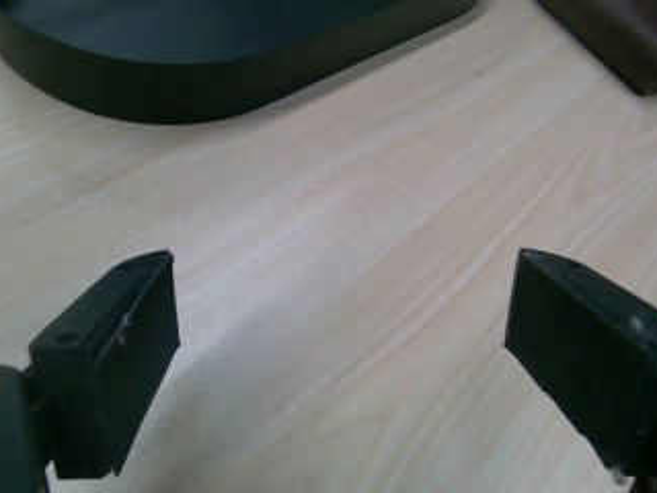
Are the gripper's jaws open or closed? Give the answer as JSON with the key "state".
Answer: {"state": "open"}
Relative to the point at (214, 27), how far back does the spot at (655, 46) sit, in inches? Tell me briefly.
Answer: 1.8 inches behind.
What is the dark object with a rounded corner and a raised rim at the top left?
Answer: It is a black tray.
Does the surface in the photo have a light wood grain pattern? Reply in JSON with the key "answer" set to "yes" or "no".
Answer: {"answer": "yes"}
